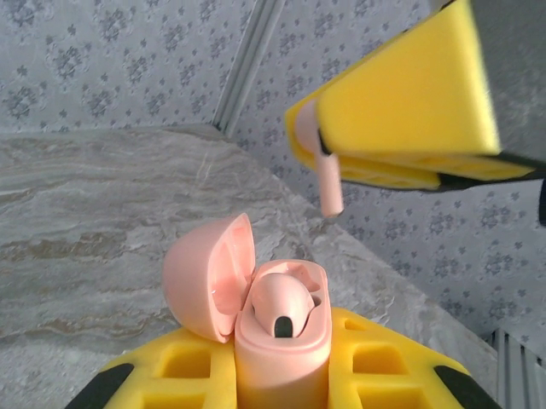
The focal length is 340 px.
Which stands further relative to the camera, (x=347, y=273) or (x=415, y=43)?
(x=347, y=273)

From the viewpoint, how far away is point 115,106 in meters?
0.592

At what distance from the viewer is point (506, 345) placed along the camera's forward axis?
1.877 ft

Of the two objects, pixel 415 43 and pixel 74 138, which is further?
pixel 74 138

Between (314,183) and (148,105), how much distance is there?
0.379 m

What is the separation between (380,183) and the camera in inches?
5.02

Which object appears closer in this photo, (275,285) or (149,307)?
(275,285)

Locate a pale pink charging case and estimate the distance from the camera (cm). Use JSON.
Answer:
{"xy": [281, 341], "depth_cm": 6.3}

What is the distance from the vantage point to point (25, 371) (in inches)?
10.10

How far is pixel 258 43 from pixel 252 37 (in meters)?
0.016

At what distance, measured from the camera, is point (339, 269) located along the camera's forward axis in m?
0.539

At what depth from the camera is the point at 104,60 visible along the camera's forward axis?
20.74 inches

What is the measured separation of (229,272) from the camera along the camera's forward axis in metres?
0.079

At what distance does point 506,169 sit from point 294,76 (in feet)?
2.262

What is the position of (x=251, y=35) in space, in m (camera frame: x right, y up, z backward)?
(-0.057, 0.371, -0.727)

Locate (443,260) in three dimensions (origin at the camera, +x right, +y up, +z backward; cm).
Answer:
(31.9, -10.6, -63.9)

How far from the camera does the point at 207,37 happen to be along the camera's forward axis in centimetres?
65.7
